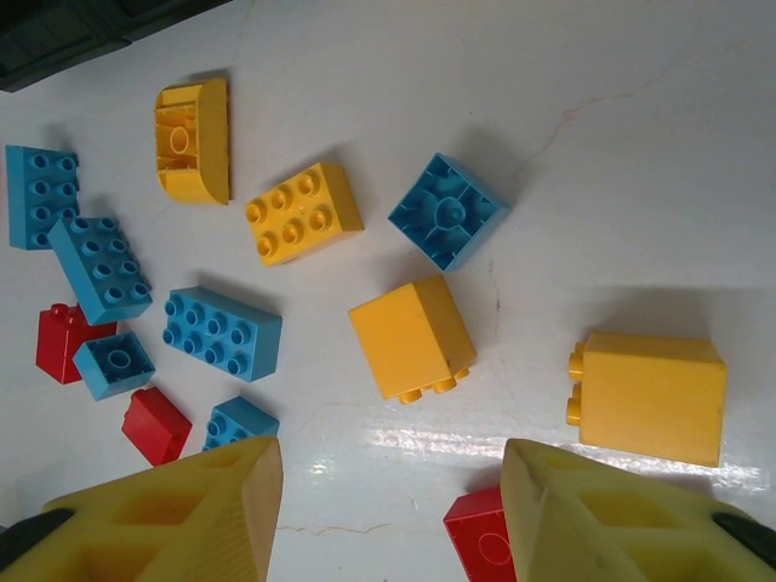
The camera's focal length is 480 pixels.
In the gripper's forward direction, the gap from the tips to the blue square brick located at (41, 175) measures 23 cm.
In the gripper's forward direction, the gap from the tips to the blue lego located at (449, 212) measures 11 cm.
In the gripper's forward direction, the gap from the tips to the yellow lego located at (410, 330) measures 8 cm.
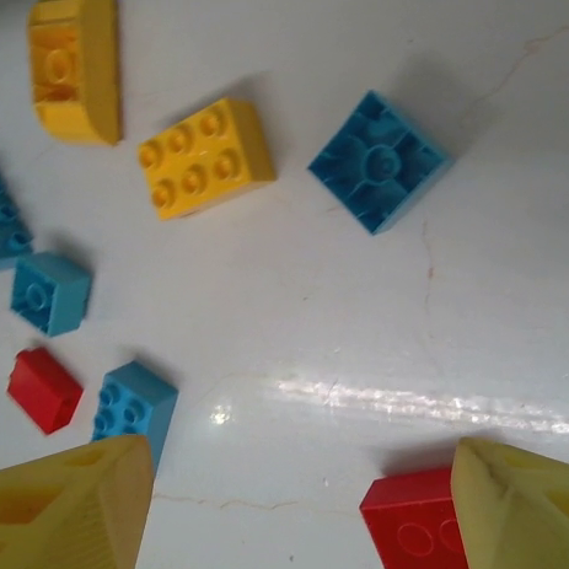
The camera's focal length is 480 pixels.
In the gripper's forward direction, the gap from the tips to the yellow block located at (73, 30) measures 15 cm.
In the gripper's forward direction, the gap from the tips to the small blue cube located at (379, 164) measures 9 cm.
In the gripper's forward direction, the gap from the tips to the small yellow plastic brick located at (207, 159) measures 11 cm.
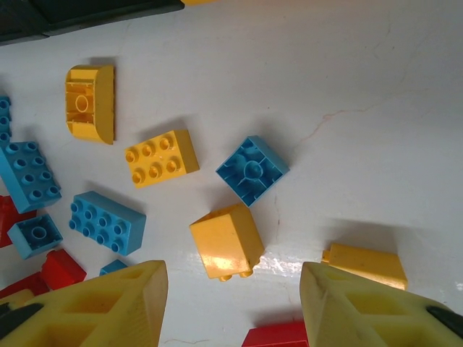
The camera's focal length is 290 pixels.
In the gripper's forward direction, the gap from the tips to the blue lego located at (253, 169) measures 10 cm.
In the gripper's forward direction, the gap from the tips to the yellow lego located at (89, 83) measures 15 cm.
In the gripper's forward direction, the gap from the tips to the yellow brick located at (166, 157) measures 11 cm.
